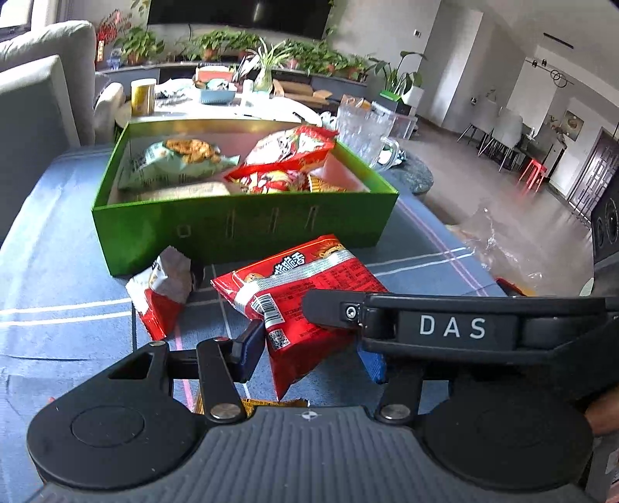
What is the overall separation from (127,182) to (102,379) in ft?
0.818

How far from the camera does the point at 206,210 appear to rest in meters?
0.202

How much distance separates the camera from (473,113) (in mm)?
3543

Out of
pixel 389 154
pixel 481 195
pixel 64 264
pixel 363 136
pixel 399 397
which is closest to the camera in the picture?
pixel 399 397

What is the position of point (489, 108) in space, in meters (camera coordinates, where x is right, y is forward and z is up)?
(2.572, 3.126, 2.168)

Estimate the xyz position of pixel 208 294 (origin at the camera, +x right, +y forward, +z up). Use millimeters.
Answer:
(-80, 219, -27)

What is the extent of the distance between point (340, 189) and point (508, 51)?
17.653 feet

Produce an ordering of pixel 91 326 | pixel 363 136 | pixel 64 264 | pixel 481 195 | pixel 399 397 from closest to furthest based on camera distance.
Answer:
pixel 399 397
pixel 91 326
pixel 64 264
pixel 363 136
pixel 481 195

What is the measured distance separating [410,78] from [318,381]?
3.248m

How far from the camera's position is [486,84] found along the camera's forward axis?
3352 millimetres

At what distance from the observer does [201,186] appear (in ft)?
0.925

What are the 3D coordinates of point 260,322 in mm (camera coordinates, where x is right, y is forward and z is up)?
(-25, 145, -32)

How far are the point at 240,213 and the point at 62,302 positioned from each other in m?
0.170

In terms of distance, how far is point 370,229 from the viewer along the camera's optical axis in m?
0.292

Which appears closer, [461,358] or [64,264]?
[461,358]

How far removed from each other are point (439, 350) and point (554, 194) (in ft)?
19.747

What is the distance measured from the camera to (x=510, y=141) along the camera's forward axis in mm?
2991

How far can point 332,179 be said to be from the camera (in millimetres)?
376

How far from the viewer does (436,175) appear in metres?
2.245

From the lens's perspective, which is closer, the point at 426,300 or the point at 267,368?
the point at 426,300

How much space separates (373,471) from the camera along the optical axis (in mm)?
42

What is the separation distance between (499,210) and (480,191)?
0.942 feet

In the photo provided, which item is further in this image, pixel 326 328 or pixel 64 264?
pixel 64 264
